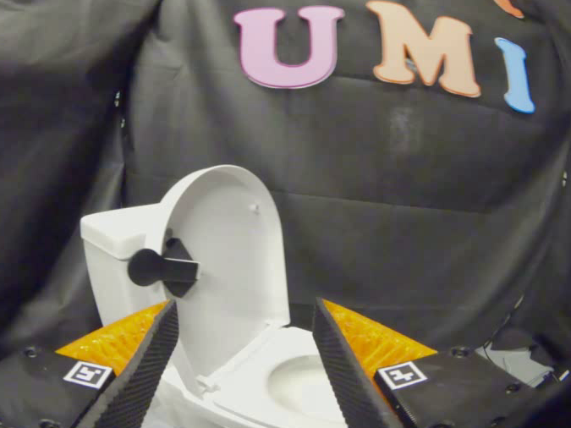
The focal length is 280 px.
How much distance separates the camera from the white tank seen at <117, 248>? 29 centimeters
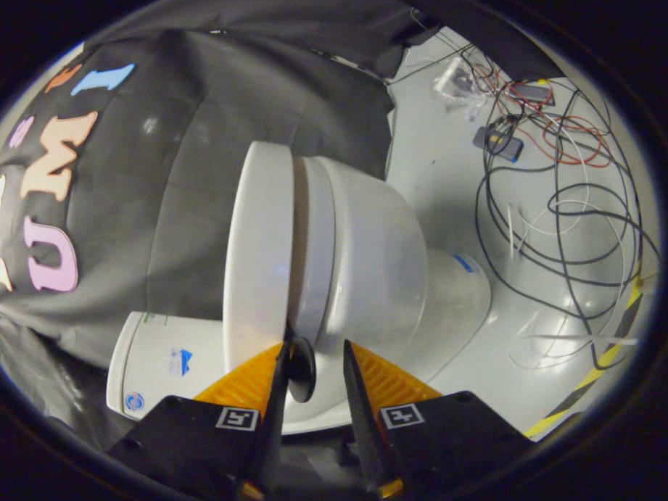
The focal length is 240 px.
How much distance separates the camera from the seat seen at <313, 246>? 15 centimeters
